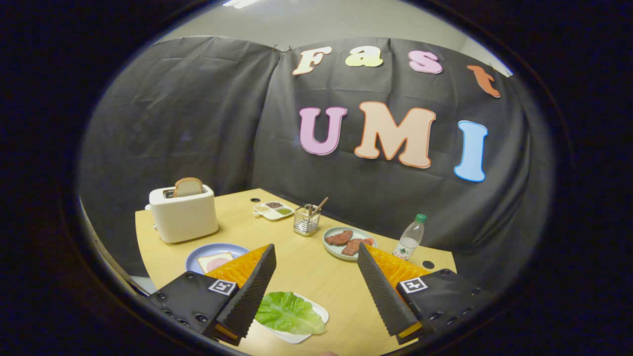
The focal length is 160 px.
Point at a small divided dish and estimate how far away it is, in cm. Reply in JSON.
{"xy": [273, 209], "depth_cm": 72.1}
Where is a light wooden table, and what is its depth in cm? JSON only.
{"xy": [306, 269], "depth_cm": 40.8}
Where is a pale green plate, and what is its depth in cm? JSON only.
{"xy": [332, 248], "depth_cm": 52.0}
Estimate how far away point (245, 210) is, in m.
0.689
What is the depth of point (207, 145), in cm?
77.2
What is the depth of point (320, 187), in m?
0.856
